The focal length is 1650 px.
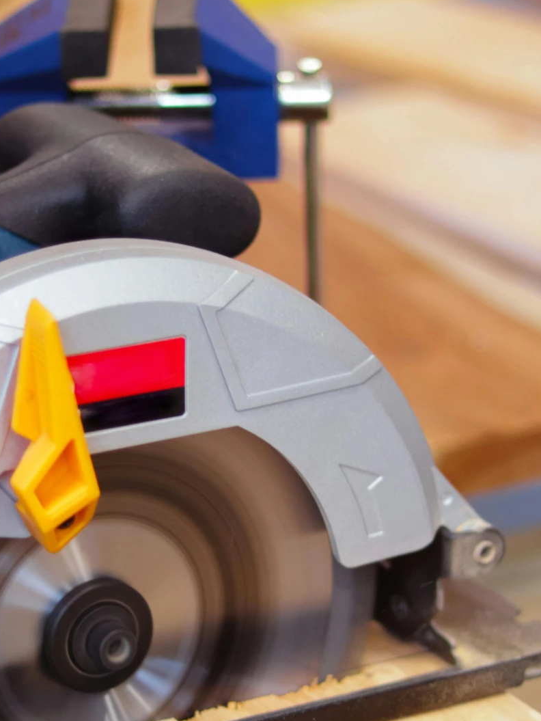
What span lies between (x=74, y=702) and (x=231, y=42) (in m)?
0.61

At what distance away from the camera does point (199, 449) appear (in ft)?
3.43

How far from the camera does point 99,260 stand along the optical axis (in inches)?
38.7

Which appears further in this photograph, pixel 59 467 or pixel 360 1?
pixel 360 1

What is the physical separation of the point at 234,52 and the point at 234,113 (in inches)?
2.6

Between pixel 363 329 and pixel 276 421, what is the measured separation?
1.15 meters

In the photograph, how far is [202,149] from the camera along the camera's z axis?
4.89 ft

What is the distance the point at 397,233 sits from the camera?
2721 mm

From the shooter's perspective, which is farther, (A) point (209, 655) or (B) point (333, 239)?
(B) point (333, 239)

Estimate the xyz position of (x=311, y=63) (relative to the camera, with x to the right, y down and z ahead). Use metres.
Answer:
(0.04, -0.26, 1.49)

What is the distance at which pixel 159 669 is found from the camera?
109cm

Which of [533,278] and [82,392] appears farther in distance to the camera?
[533,278]

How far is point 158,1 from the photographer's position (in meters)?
1.44

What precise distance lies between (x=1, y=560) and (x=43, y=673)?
9 centimetres

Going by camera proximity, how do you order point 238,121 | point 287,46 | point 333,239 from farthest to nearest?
point 287,46, point 333,239, point 238,121

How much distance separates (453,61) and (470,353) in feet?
5.84

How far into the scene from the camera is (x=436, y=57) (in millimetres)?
3850

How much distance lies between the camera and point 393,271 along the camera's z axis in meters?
2.42

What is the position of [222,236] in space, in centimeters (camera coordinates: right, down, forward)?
(-3, -8, 112)

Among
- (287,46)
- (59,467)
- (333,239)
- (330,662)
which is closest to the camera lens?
(59,467)

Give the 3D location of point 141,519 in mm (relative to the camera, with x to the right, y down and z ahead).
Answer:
(-83, 102, 1058)

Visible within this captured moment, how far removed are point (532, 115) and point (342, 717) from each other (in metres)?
2.55

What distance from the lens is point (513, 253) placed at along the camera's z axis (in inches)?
105
